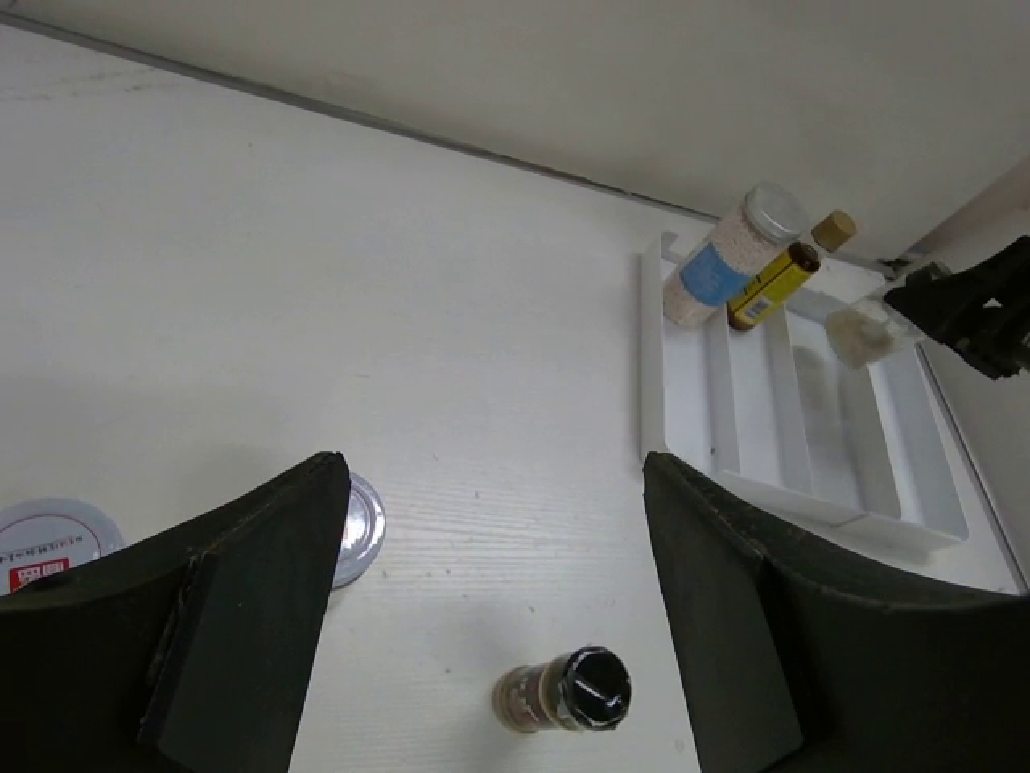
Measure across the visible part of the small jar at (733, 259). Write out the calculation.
Physical span ≈ 5.5 cm
Edges: (708, 235), (752, 278)
Span in the image = √((752 - 708)² + (278 - 235)²) = 62 px
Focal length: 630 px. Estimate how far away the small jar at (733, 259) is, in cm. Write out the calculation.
Depth = focal length · physical span / span in the image = 630 · 5.5 / 62 = 55.9 cm
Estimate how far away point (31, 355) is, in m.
0.39
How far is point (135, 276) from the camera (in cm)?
43.8
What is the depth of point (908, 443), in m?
0.70
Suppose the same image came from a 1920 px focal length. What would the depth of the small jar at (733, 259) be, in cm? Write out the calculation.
Depth = focal length · physical span / span in the image = 1920 · 5.5 / 62 = 170.3 cm
